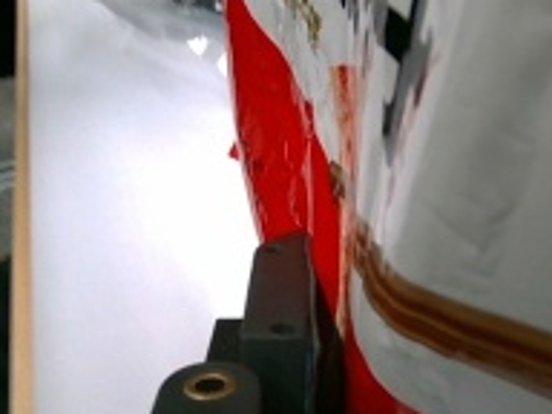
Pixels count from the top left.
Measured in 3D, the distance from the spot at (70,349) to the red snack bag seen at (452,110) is 234 millimeters.
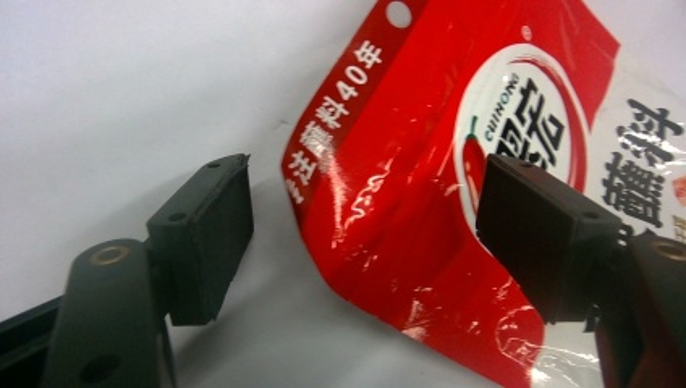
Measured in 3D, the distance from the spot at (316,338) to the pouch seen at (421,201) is 48 millimeters.
